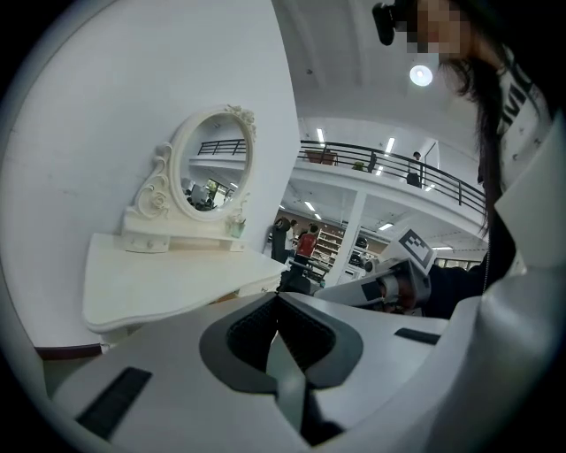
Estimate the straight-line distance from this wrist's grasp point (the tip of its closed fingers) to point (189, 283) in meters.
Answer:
0.388

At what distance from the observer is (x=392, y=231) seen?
3958 millimetres

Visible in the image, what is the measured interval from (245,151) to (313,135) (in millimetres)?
4919

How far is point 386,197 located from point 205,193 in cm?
307.3

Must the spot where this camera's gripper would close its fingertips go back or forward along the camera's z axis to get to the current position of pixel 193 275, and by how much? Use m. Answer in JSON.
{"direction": "forward", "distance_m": 0.279}

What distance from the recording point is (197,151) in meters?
0.538

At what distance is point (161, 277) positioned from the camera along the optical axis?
0.967 ft

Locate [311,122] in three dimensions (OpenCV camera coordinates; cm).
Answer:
(107.0, -361.1, 392.9)

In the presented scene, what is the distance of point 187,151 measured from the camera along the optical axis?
486mm

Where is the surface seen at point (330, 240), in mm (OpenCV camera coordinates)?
(2191, 656, 5722)

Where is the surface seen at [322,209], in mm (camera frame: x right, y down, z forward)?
(1729, -685, 5438)

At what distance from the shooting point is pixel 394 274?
0.409ft

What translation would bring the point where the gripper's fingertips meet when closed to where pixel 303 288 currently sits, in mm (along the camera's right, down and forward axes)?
(243, 652, 1280)

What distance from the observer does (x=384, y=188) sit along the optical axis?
2.330 meters

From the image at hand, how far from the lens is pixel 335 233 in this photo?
219.94 inches

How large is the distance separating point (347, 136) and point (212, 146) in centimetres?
503.5

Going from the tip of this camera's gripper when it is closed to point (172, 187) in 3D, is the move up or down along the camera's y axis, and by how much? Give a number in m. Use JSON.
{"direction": "up", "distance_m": 0.217}

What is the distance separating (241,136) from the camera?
2.377 feet

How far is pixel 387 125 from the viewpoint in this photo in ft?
9.060

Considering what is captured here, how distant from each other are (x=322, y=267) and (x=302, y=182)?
237.6 cm

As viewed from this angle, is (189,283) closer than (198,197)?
Yes

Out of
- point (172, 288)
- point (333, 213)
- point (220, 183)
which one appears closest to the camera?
point (172, 288)

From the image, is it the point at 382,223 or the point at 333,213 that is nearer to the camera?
the point at 382,223

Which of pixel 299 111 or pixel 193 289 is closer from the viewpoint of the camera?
pixel 193 289

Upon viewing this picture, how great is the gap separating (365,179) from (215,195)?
295.0 centimetres

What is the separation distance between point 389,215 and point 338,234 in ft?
8.468

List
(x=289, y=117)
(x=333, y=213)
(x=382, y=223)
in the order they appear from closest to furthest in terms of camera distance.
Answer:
(x=289, y=117), (x=382, y=223), (x=333, y=213)
